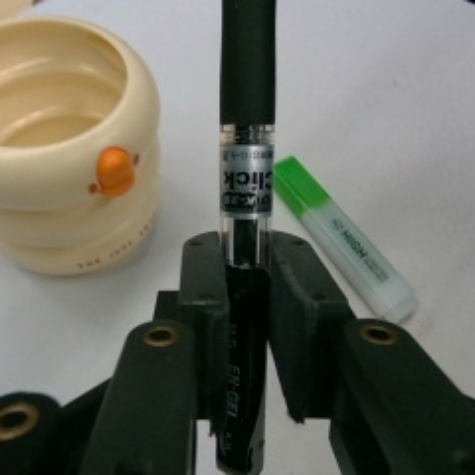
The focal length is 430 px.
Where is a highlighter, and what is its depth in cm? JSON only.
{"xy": [379, 282], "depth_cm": 24.0}
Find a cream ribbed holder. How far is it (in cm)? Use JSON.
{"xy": [40, 107], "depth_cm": 22.2}
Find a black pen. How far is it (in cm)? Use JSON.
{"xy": [246, 74], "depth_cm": 8.9}
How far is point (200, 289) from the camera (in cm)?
7.9
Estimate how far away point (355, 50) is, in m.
0.36
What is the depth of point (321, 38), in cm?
36.7
